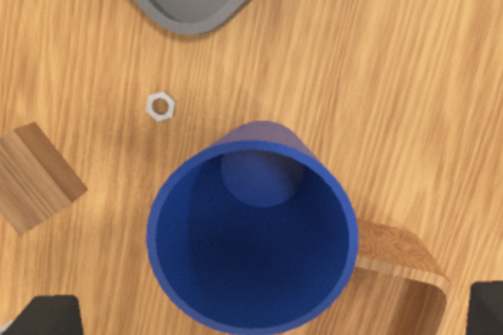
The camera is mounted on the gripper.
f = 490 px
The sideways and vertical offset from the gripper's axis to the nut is 6 cm to the left and 2 cm up.
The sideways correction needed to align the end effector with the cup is 1 cm to the left.
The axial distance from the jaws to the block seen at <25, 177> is 14 cm.
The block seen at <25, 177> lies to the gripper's left.
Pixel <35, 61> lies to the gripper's left.
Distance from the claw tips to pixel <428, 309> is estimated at 16 cm.
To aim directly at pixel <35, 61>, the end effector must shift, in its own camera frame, up.
